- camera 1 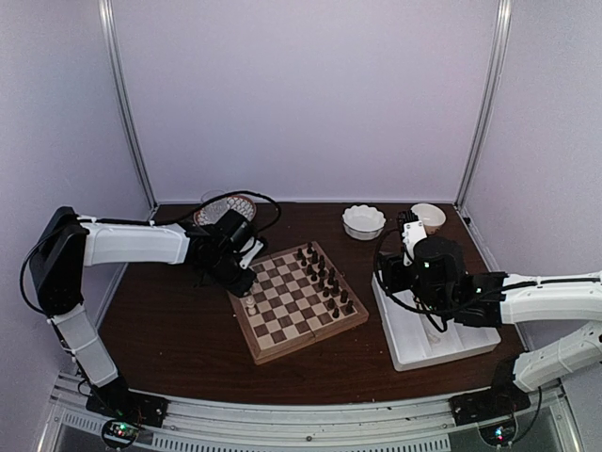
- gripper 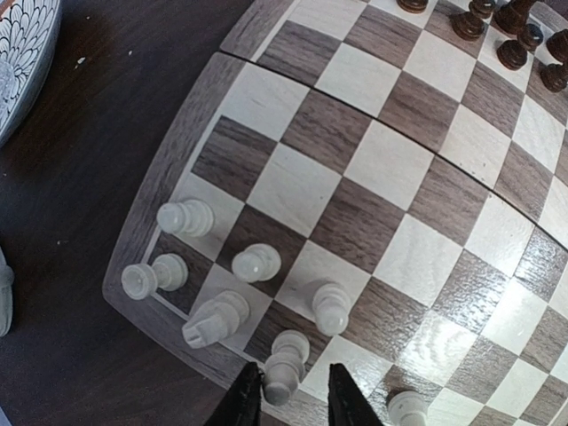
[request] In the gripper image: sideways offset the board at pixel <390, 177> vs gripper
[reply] 39 millimetres right
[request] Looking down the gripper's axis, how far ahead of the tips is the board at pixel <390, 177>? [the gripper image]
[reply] 53 millimetres
